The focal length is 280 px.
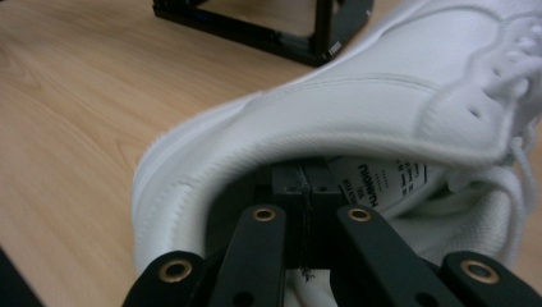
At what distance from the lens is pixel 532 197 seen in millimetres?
175

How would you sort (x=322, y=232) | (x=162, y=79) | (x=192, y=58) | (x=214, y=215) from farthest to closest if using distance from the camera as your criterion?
(x=192, y=58) → (x=162, y=79) → (x=214, y=215) → (x=322, y=232)

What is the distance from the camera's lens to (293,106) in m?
0.101

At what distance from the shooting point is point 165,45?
0.335 meters

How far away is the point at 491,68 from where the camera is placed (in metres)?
0.107

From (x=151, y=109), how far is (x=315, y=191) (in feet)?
0.753

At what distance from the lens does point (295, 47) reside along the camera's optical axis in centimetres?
29.3

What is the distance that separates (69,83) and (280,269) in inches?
13.34

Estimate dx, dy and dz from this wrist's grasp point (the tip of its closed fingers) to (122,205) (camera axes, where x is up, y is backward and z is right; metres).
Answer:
(-0.031, -0.086, -0.115)

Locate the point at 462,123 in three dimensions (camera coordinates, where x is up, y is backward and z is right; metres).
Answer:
(0.009, -0.087, 0.060)

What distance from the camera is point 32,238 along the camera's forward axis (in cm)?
18.6

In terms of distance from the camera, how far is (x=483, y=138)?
0.087m

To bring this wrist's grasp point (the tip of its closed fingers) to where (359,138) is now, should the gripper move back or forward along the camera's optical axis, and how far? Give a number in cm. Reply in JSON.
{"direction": "back", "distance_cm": 2.3}

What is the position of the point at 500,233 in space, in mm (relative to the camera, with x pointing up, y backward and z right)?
(-33, -114, 95)

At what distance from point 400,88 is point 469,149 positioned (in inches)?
1.12

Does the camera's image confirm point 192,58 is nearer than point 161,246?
No

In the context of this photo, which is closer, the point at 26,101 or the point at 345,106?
the point at 345,106

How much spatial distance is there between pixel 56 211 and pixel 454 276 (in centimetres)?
23.9

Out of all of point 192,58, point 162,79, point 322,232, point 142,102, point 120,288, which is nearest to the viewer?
point 322,232

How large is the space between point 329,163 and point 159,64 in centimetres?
27.2

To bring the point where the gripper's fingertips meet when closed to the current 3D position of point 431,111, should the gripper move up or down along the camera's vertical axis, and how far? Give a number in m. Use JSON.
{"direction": "up", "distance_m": 0.020}

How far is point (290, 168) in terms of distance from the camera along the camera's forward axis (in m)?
0.092

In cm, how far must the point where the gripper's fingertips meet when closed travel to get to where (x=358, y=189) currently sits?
2.9

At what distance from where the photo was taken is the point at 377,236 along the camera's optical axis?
2.49 inches

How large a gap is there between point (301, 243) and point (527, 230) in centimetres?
17.6

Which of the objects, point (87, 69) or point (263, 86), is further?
point (87, 69)

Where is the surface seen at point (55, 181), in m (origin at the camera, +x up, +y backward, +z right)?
(-0.022, -0.216, -0.168)
